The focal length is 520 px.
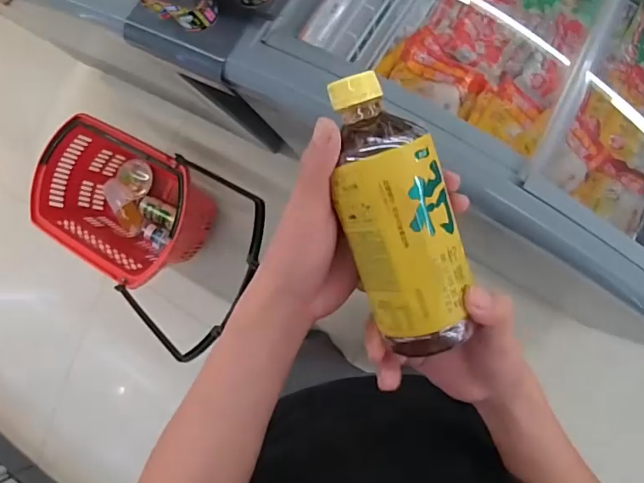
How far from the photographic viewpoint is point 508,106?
3.190ft

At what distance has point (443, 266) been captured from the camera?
0.295 m

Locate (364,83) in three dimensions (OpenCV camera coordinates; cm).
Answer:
(2.4, -9.1, 29.2)

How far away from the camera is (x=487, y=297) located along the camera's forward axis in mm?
298

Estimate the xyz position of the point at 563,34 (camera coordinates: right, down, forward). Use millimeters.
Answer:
(536, -481, 1025)

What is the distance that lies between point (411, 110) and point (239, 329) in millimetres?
394

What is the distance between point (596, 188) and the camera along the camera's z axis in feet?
3.151

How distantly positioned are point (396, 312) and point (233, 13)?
0.488 m

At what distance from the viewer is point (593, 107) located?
102.5cm

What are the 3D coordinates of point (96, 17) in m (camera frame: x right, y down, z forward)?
(-0.339, -0.342, 0.684)

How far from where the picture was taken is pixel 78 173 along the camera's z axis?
136.2 centimetres

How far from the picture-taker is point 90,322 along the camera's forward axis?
164.0 cm

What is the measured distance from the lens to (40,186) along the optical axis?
124.5 centimetres

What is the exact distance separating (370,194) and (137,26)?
542 mm

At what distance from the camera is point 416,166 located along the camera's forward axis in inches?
11.10

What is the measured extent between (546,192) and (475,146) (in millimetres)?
99

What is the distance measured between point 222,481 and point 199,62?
510 mm

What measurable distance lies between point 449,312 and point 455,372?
98 millimetres
